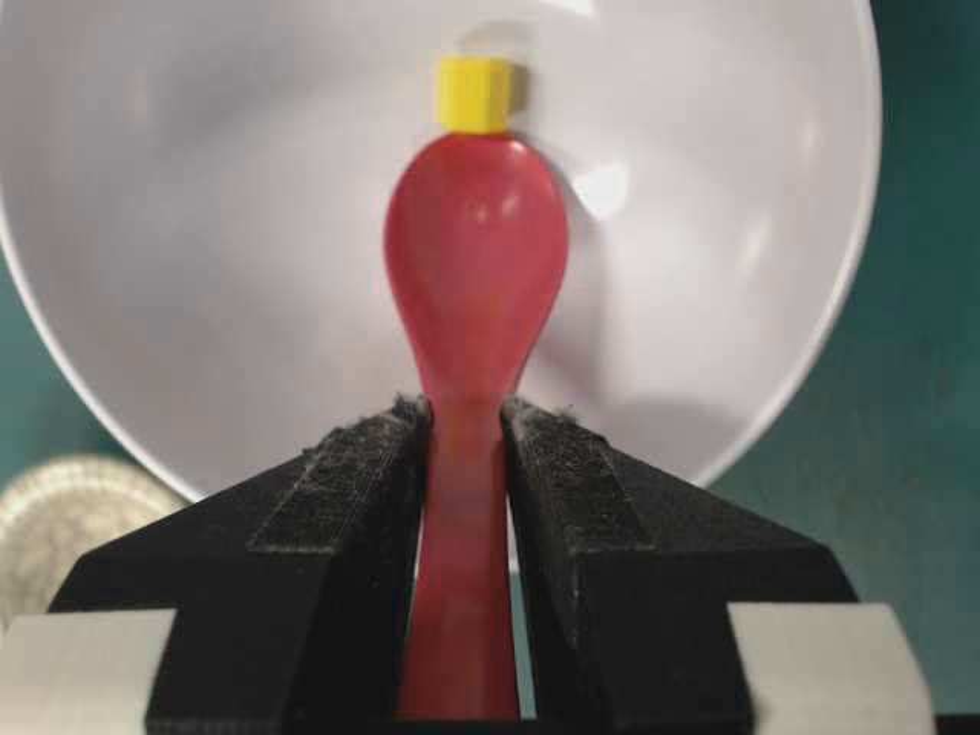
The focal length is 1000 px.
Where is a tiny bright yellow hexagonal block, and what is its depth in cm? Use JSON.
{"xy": [473, 92], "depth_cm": 21.1}
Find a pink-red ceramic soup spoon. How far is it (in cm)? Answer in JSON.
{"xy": [476, 293], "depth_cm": 18.5}
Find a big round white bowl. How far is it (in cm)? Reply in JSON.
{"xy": [186, 201], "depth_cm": 20.8}
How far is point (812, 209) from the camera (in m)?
0.176
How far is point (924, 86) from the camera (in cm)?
22.1
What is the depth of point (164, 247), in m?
0.203
